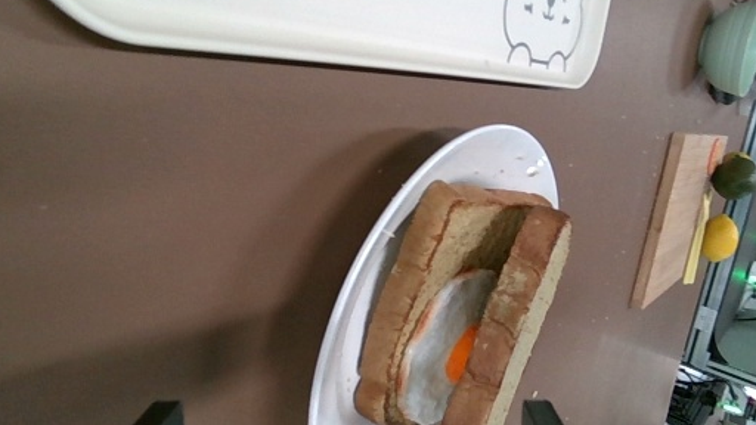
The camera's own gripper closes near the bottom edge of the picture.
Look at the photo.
forward gap from the fingertips along the tool axis to the bread at (519, 304) = 101 mm
the egg at (433, 363) approach-axis distance ahead of gripper = 127 mm
alignment offset from the gripper's centerline to the bread at (519, 304) = 70 mm right, then 4 mm up
